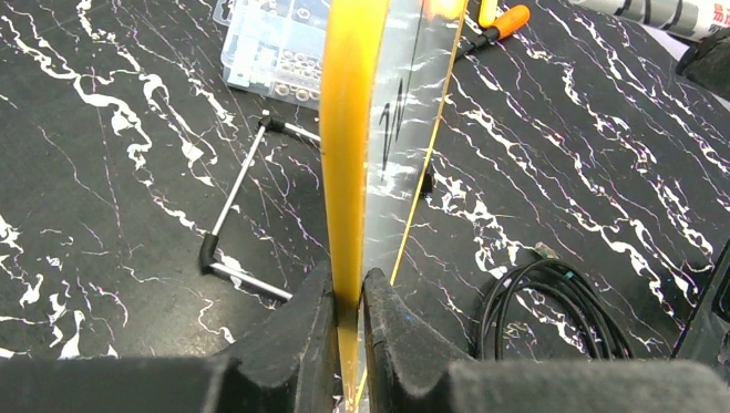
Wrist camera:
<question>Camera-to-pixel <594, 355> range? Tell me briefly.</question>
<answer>That's 45.3cm.</answer>
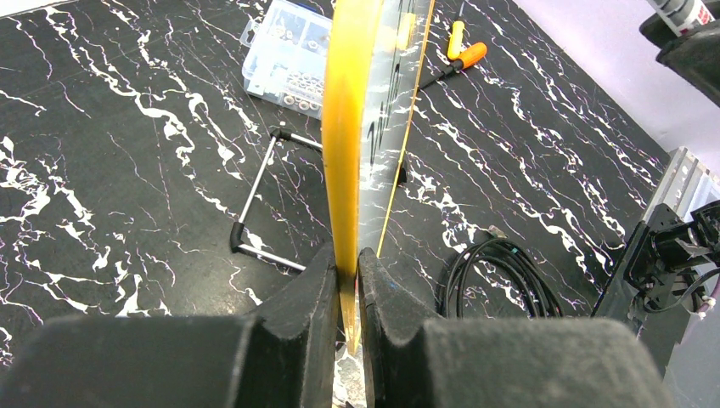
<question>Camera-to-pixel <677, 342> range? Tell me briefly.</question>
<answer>That's 51.5cm.</answer>
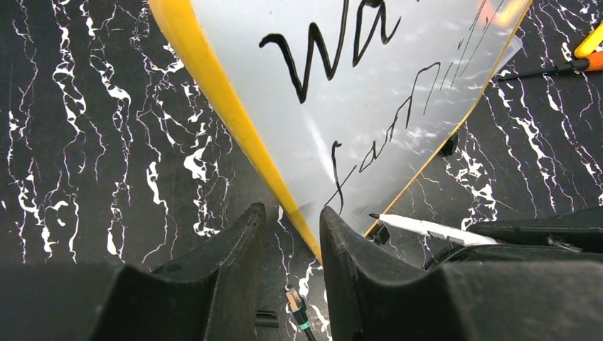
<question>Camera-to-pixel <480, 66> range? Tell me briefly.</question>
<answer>That's 26.5cm.</answer>
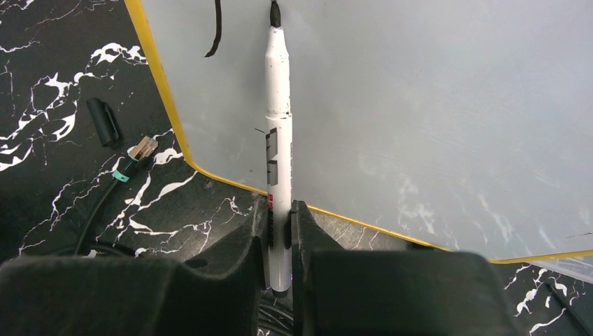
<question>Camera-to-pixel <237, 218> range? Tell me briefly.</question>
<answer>That's 27.3cm.</answer>
